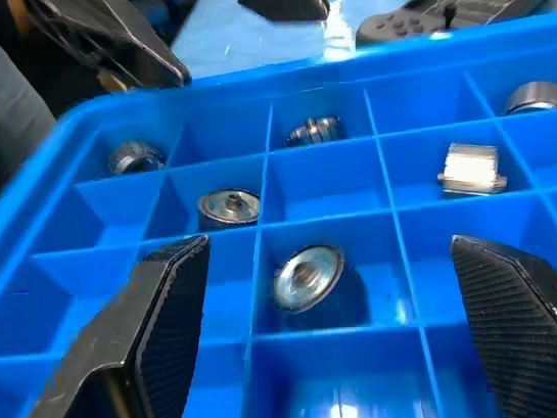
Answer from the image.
The z-distance from the camera to the spot at (496,216) is 5.9 in.
The z-distance from the camera to the spot at (407,269) is 5.4 in.
The z-distance from the camera to the spot at (537,397) is 2.6 in.
The z-distance from the camera to the spot at (207,191) is 8.1 in.
